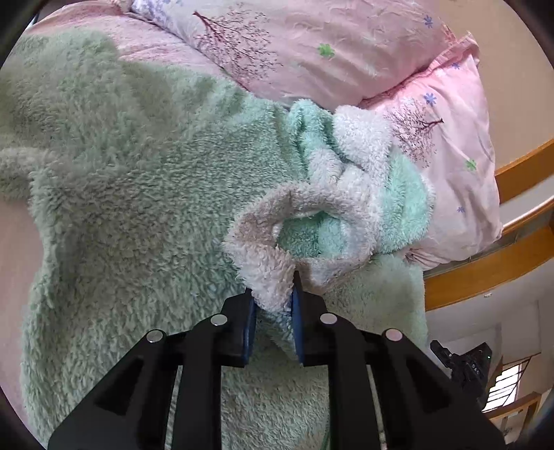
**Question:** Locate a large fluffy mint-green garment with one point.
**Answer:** (139, 194)

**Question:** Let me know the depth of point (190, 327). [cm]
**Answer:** 9 cm

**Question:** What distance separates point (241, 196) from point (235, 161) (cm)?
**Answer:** 3 cm

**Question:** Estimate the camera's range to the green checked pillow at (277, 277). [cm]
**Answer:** No green checked pillow in this image

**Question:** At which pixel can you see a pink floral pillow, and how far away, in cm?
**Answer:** (447, 145), 26 cm

